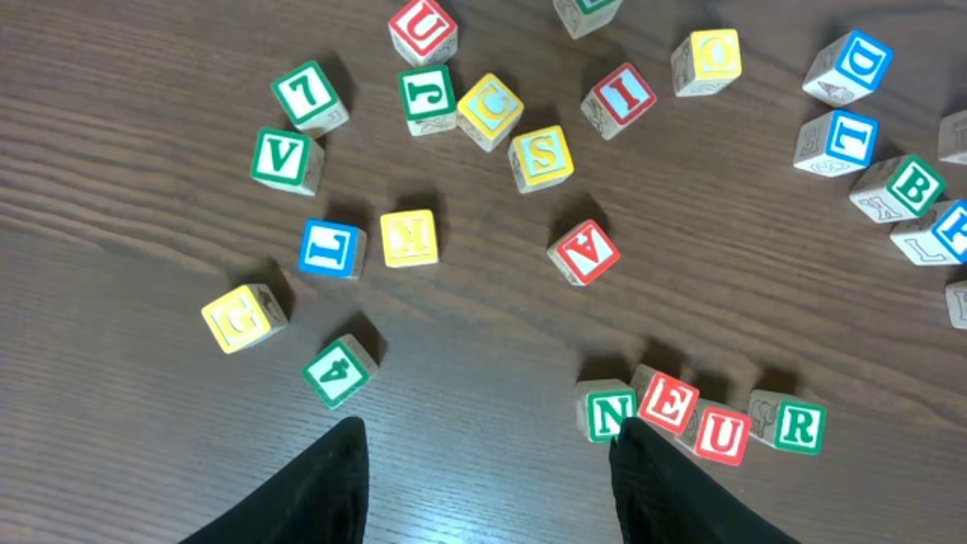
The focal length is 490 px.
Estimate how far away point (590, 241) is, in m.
0.289
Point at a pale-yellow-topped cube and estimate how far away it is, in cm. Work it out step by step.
Pixel: (411, 250)
Endpoints: (406, 212), (412, 265)
Span in the image = √((412 − 406)² + (265 − 212)²) = 53 px
Physical span ≈ 3.0 cm
Distance from the camera = focal length × physical span / span in the image = 490 × 3.0 / 53 = 27.7 cm
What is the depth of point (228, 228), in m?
0.307
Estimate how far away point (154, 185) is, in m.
0.305
